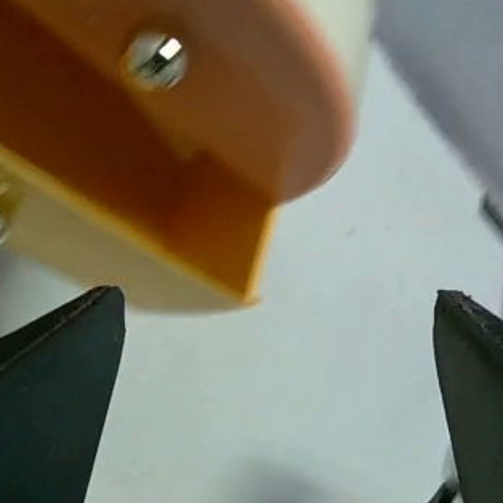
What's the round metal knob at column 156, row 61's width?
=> Roughly 20 millimeters.
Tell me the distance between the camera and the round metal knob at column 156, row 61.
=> Roughly 199 millimeters.
